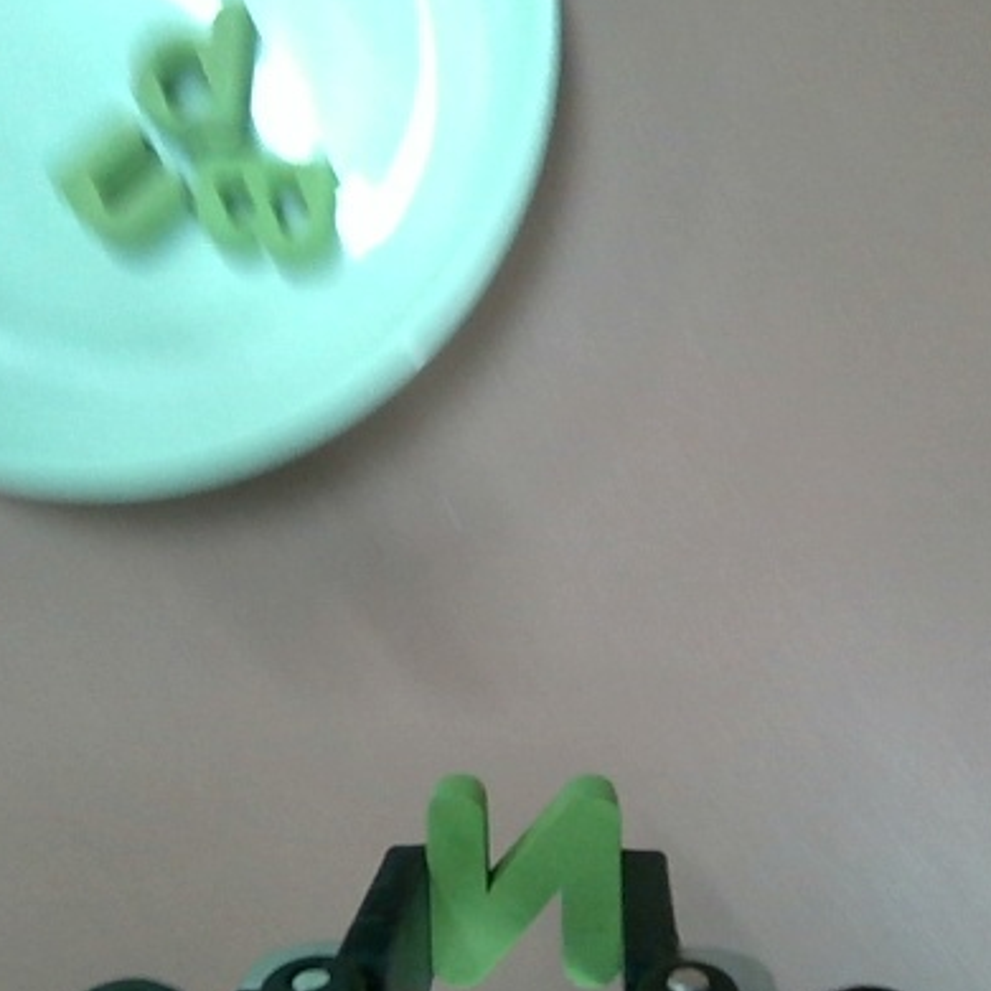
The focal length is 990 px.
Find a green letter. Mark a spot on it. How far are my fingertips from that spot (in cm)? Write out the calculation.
Where the fingertips would meet: at (523, 942), depth ≈ 16.4 cm
Green letter: at (567, 857), depth ≈ 15.4 cm
Forward = object depth − fingertip depth = 15.4 − 16.4 = -1.0 cm
Right of the fingertips ≈ 0.8 cm
Down from the fingertips ≈ -1.7 cm
Total distance = √(forward² + right² + down²) = √((-1.0)² + 0.8² + (-1.7)²) = 2.1 cm
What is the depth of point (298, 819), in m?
0.239
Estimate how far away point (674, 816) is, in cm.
24.3
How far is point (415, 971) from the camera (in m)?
0.144
